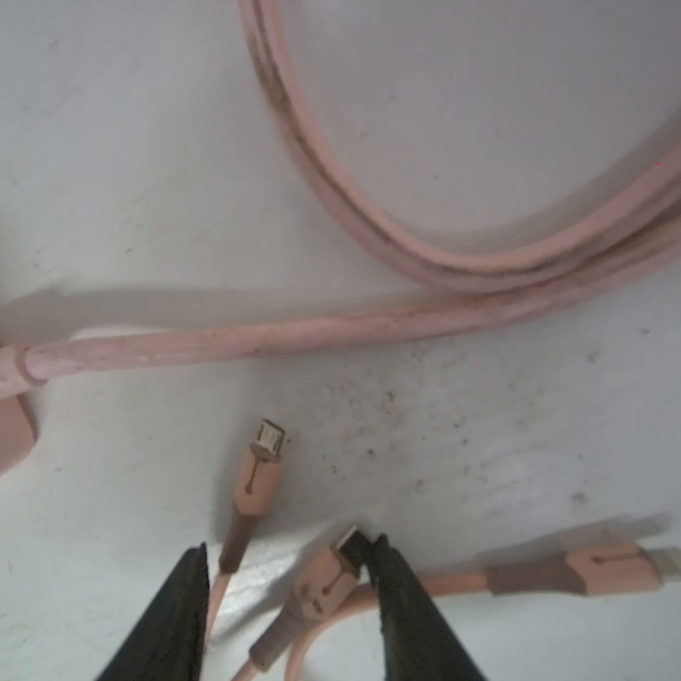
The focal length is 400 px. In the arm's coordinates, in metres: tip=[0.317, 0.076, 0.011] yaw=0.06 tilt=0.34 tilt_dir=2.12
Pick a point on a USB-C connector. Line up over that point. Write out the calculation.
USB-C connector: pixel (324, 583)
Where the gripper would land: (293, 551)
Error right in the picture ≈ 0.008 m
Error up in the picture ≈ -0.003 m
Picture right, in the arm's axes = (cos(yaw), sin(yaw)) = (cos(0.06), sin(0.06)) = (0.998, 0.060)
Picture up, in the arm's axes = (-sin(yaw), cos(yaw)) = (-0.060, 0.998)
Move = error right × picture right + error up × picture up = 0.008 × (0.998, 0.060) + (-0.003) × (-0.060, 0.998) = (0.008, -0.003) m
Goal = tip + move = (0.317, 0.076) + (0.008, -0.003) = (0.325, 0.073) m
Distance to move = √(0.008² + (-0.003)²) = 0.009 m
Lined up already (within 0.02 m)? 0.009 < 0.02, so yes
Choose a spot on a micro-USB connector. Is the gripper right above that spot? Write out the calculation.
Micro-USB connector: pixel (257, 473)
Where the gripper would land: (293, 551)
Error right in the picture ≈ -0.009 m
Error up in the picture ≈ 0.021 m
Picture right, in the arm's axes = (cos(yaw), sin(yaw)) = (cos(0.06), sin(0.06)) = (0.998, 0.060)
Picture up, in the arm's axes = (-sin(yaw), cos(yaw)) = (-0.060, 0.998)
Move = error right × picture right + error up × picture up = -0.009 × (0.998, 0.060) + 0.021 × (-0.060, 0.998) = (-0.010, 0.020) m
Goal = tip + move = (0.317, 0.076) + (-0.010, 0.020) = (0.307, 0.096) m
Distance to move = √((-0.010)² + 0.020²) = 0.022 m
Lined up (within 0.02 m)? 0.022 ≥ 0.02, so no
